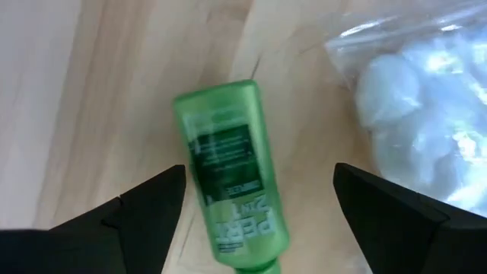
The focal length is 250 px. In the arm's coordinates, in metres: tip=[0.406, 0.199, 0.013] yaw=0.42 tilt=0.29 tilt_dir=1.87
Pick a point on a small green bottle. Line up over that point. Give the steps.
Small green bottle: pixel (227, 183)
Going straight down, the gripper lands at: (265, 178)
Offset right in the picture ≈ -0.016 m
Offset up in the picture ≈ 0.001 m
Picture right, in the arm's axes = (cos(yaw), sin(yaw)) = (cos(0.42), sin(0.42)) = (0.913, 0.408)
Picture up, in the arm's axes = (-sin(yaw), cos(yaw)) = (-0.408, 0.913)
Move = offset right × picture right + offset up × picture up = -0.016 × (0.913, 0.408) + 0.001 × (-0.408, 0.913) = (-0.015, -0.006) m
New position = tip + move = (0.406, 0.199) + (-0.015, -0.006) = (0.391, 0.193) m
Distance to move = √((-0.015)² + (-0.006)²) = 0.016 m
Lined up before the move (within 0.02 m)? 0.016 < 0.02, so yes
